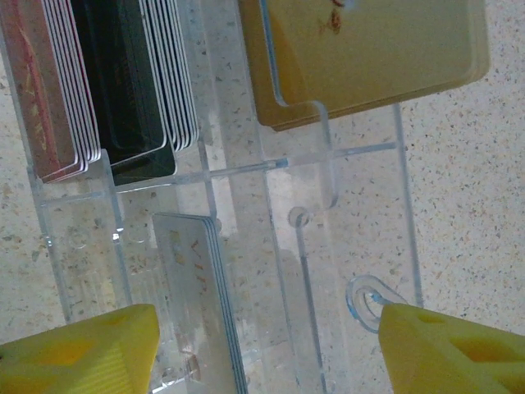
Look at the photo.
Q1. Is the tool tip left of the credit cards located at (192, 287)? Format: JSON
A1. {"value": false}

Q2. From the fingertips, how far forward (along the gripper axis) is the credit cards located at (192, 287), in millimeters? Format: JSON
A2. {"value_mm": 9}

